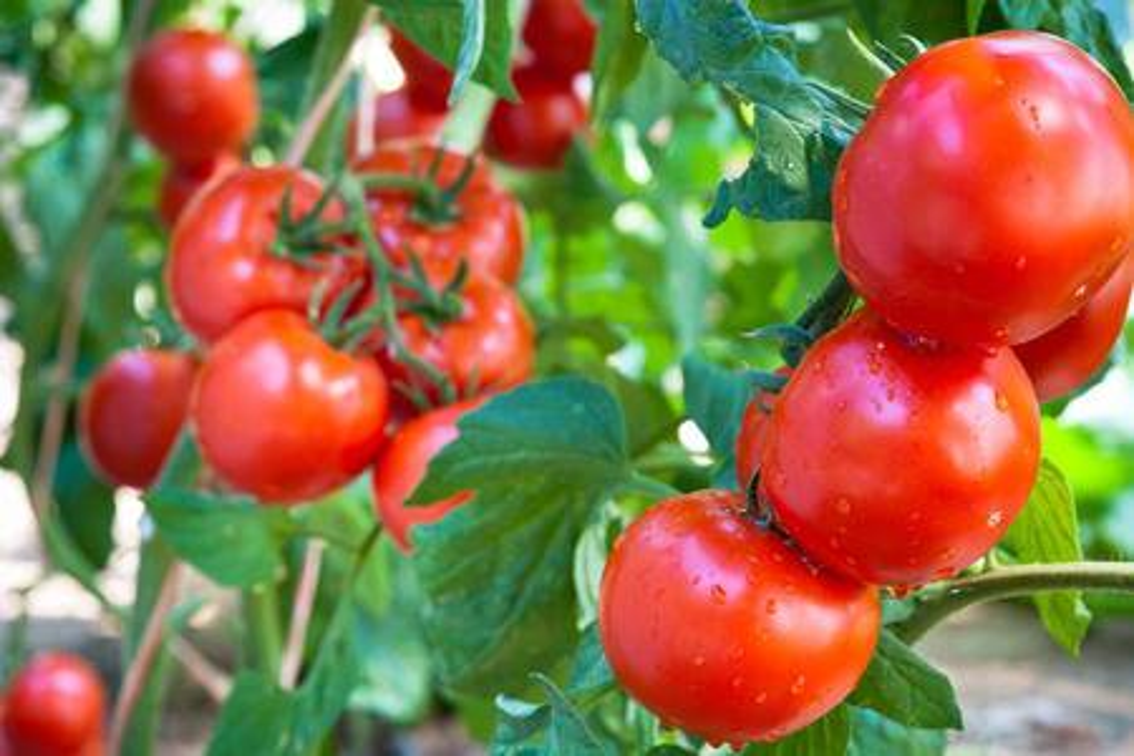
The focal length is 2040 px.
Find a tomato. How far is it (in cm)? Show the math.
Position in the image: (900, 454)
Edges: (762, 480), (1039, 429)
Size in pixels = sqrt((1039 - 762)**2 + (480 - 429)**2) = 282 px
Physical size ~ 6.4 cm
Depth = focal length * physical size / size in pixels = 2040 * 6.4 / 282 = 46.3 cm
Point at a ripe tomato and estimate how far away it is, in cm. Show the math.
Position in the image: (729, 623)
Edges: (608, 563), (855, 684)
Size in pixels = sqrt((855 - 608)**2 + (684 - 563)**2) = 275 px
Physical size ~ 6.5 cm
Depth = focal length * physical size / size in pixels = 2040 * 6.5 / 275 = 48.2 cm
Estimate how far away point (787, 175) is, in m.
0.473
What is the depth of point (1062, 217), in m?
0.436
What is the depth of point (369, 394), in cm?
69.4
